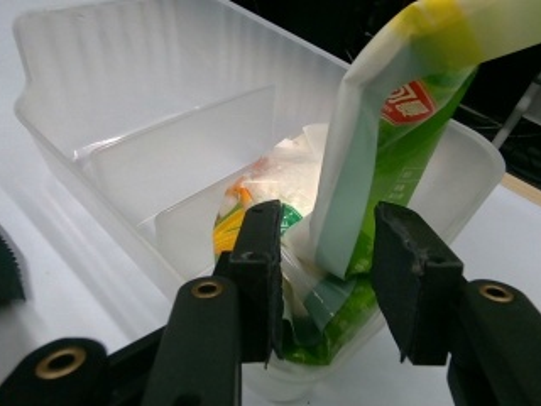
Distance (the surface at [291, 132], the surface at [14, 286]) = 0.180 m
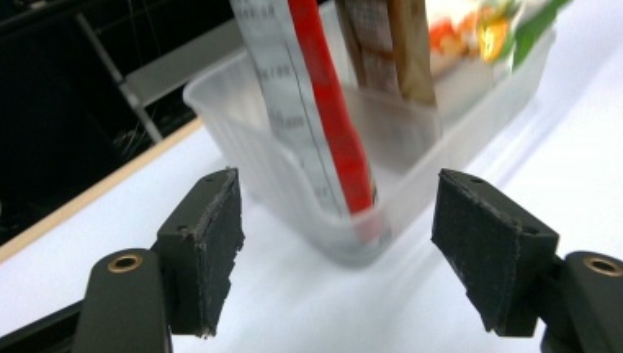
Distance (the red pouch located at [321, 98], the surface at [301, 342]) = 0.125 m
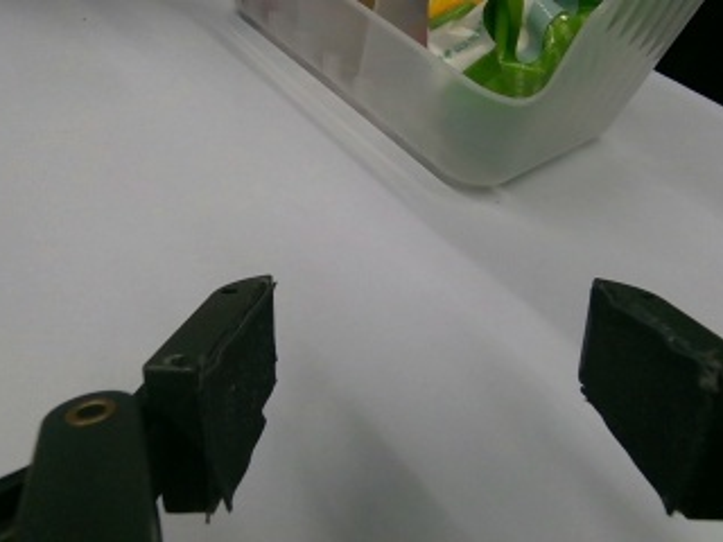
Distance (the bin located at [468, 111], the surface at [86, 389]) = 0.163 m
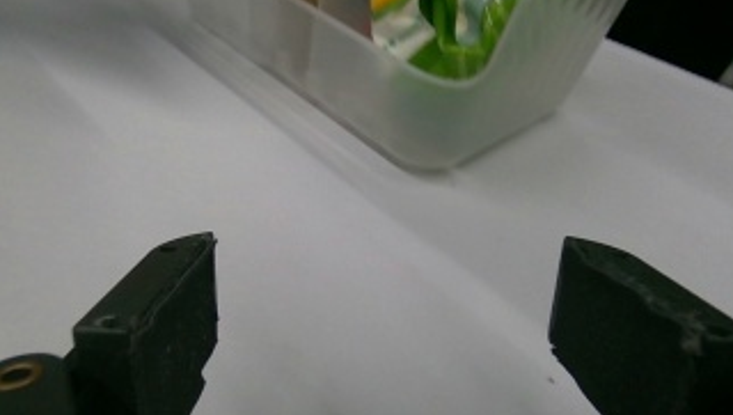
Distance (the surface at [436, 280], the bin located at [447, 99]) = 0.071 m
